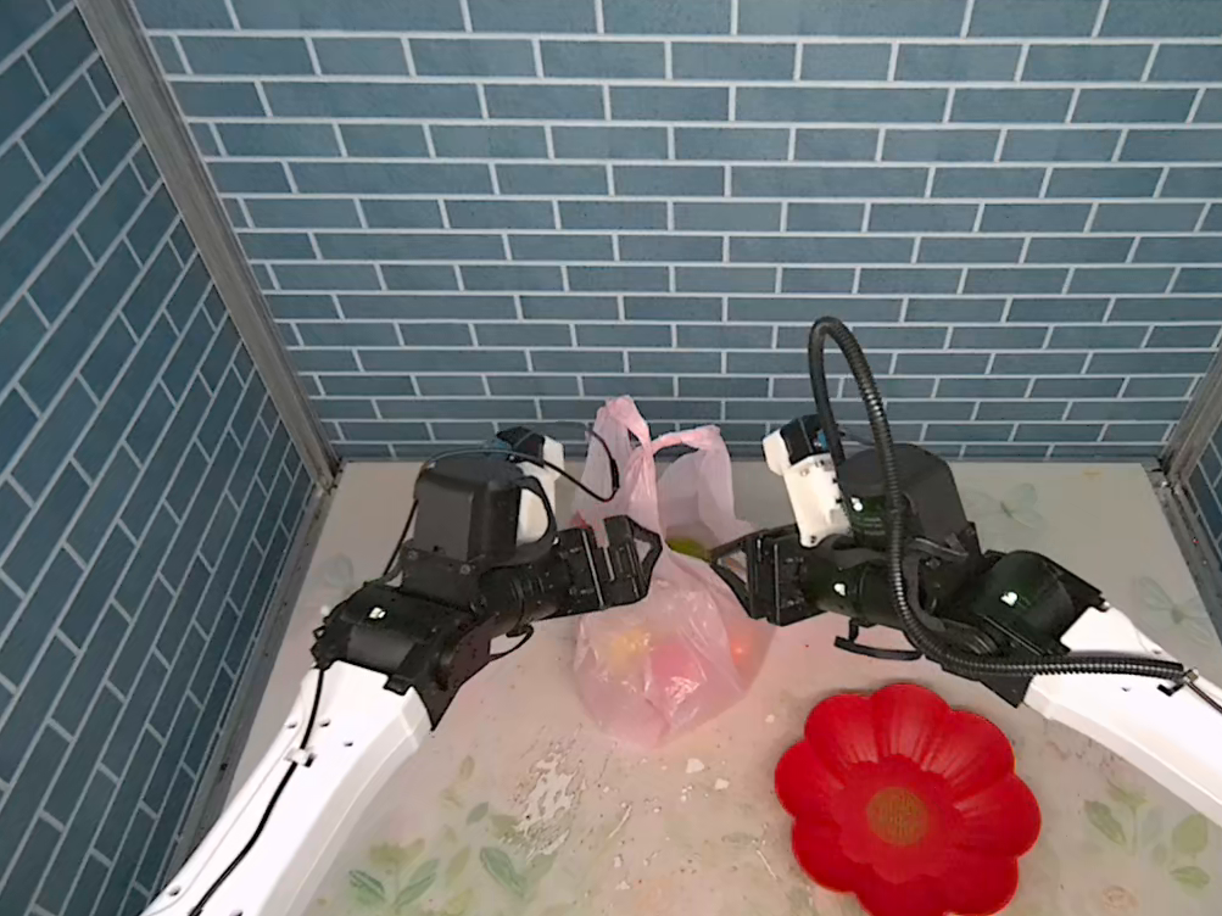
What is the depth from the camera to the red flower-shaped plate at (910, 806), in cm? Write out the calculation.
Physical span ≈ 23.7 cm
Edge pixels: (801, 743), (1019, 870)
Span in pixels = sqrt((1019 - 801)^2 + (870 - 743)^2) = 252 px
Focal length ≈ 900 px
Distance = focal length * physical span / span in pixels = 900 * 23.7 / 252 = 84.6 cm
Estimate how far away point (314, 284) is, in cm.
105.2
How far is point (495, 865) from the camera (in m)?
0.880
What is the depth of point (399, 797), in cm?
91.8
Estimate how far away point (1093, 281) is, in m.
1.055
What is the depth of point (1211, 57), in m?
0.867
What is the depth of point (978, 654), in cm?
51.8
